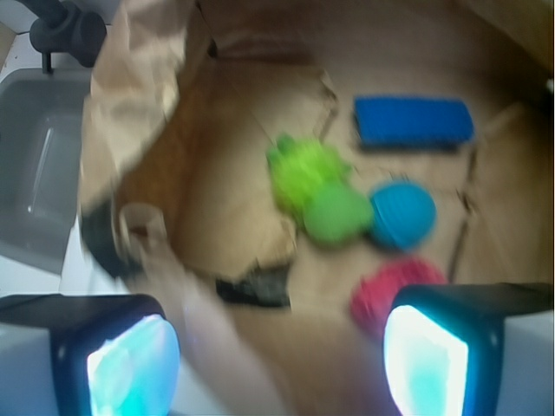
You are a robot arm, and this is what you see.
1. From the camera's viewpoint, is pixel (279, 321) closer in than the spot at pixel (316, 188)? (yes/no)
No.
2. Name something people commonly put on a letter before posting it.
A postage stamp
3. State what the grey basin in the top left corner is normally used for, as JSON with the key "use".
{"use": "washing things such as dishes or hands"}
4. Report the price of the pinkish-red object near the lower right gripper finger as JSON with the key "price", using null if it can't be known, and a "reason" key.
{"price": null, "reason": "The photo can't show what it cost."}
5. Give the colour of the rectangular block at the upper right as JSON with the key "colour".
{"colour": "blue"}
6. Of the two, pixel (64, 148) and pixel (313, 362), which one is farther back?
Pixel (64, 148).
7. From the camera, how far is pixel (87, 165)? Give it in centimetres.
9.2 centimetres.
